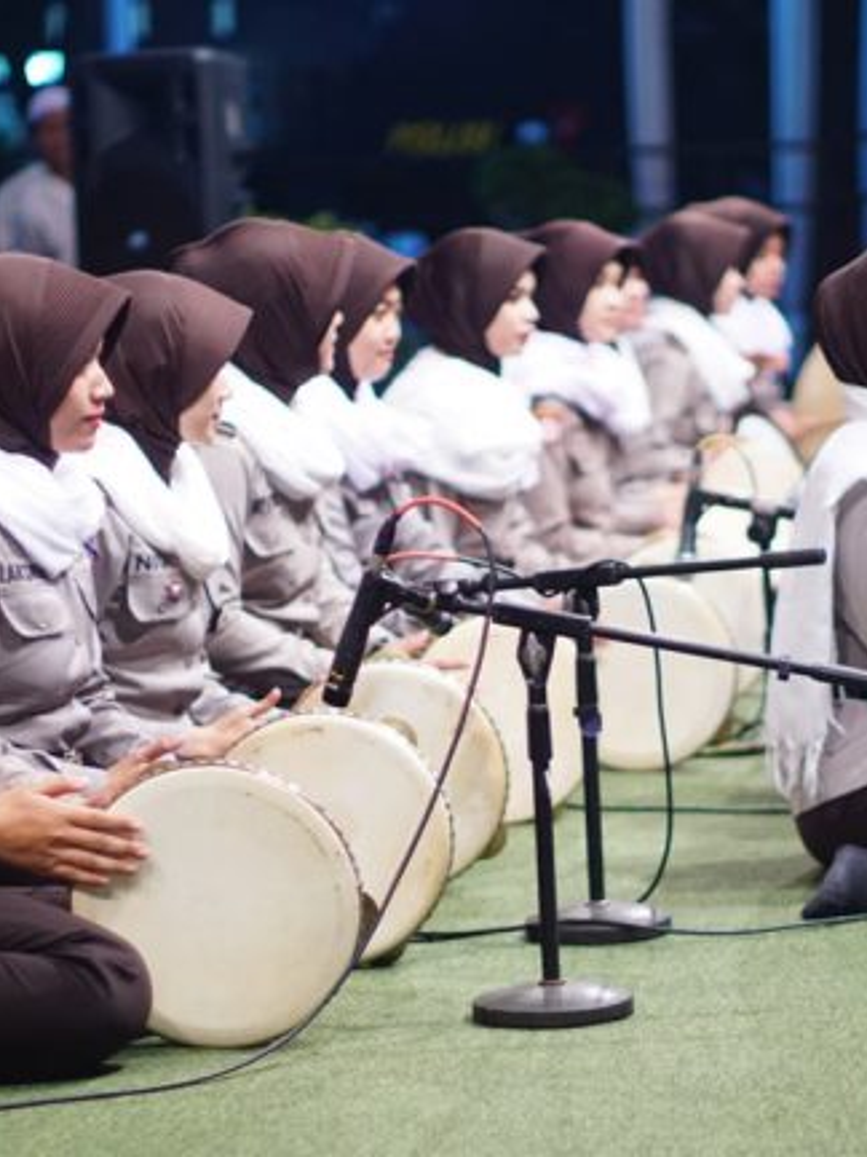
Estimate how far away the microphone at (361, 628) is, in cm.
787.0
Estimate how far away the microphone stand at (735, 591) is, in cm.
1190.8
